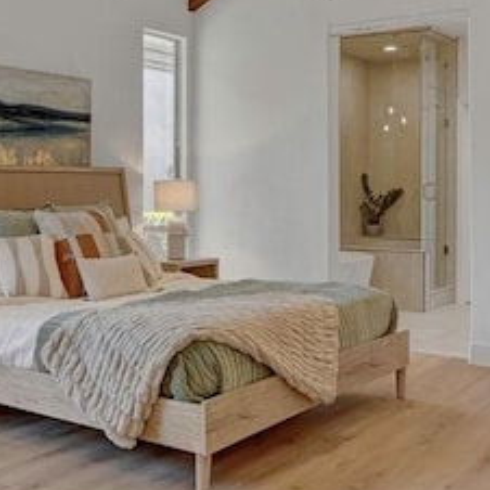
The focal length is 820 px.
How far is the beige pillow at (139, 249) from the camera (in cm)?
471.5
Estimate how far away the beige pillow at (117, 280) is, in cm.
422.3
